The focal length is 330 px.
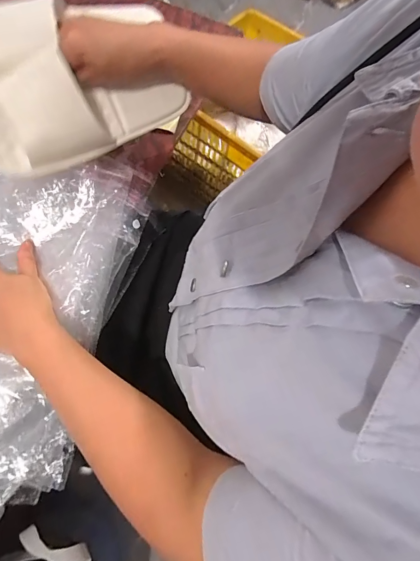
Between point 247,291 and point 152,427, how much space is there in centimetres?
17.0

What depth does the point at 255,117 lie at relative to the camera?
1.538ft

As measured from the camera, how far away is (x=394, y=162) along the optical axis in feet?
0.548

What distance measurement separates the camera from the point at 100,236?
42.1 centimetres

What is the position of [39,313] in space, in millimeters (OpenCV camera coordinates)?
(-186, 34, 345)

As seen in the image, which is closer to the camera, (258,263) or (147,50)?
(258,263)

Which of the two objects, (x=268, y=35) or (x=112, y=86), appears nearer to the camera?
(x=112, y=86)

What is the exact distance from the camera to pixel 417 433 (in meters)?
0.144

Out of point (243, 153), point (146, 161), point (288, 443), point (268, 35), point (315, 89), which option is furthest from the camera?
point (268, 35)

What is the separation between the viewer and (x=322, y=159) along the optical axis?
0.227 m

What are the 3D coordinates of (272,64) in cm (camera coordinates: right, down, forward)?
(6.8, -24.5, 36.2)

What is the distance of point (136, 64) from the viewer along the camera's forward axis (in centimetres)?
34.2

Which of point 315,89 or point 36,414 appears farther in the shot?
point 36,414

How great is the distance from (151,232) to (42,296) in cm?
19.3

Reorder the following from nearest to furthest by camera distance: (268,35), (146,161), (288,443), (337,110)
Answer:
(288,443) → (337,110) → (146,161) → (268,35)

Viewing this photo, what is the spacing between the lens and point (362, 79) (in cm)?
19.9

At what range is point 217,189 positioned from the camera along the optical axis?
1111 mm

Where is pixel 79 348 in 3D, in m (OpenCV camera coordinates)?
(-0.141, 0.069, 0.347)

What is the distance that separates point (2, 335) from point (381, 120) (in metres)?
0.373

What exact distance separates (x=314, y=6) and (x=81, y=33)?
6.597 feet

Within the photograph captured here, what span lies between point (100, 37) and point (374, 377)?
389mm

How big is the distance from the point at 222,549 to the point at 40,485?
20.5 cm

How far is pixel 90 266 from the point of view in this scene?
15.80 inches
